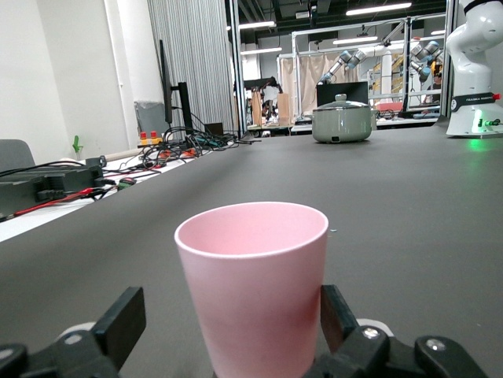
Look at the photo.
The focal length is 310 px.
gripper move toward the cup at (252, 257): Right: 1.0 centimetres, up: 4.1 centimetres and back: 4.3 centimetres.
